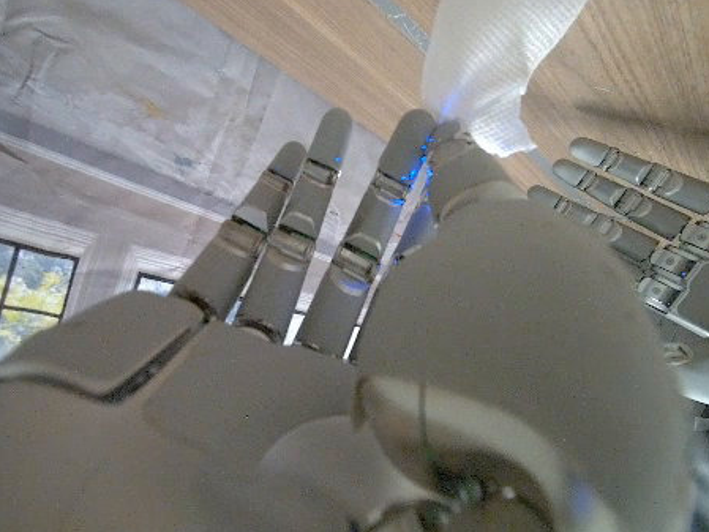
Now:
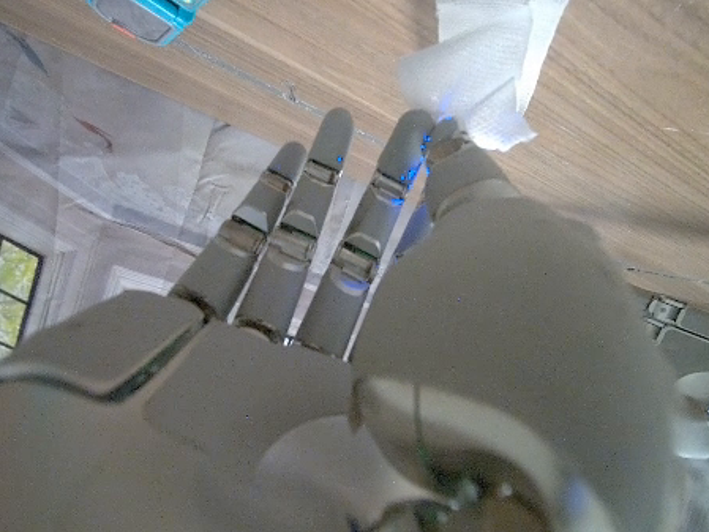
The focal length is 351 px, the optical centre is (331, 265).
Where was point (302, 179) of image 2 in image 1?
moved
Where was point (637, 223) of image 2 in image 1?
[680, 137]
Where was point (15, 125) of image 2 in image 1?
out of view
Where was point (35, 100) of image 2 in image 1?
out of view
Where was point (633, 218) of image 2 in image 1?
[686, 127]
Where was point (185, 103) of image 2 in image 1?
out of view
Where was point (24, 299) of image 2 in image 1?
out of view
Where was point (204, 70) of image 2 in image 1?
out of view
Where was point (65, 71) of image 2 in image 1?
out of view
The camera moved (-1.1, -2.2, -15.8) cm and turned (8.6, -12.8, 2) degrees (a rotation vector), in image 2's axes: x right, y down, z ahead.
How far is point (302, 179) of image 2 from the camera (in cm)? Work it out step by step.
Same point in image 1: it moved, so can't triangulate
Depth ≈ 12.9 cm
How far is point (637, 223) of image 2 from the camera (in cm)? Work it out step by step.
Same point in image 1: (680, 137)
Lens distortion: small, but non-square pixels can throw off triangulation
Depth ≈ 36.3 cm
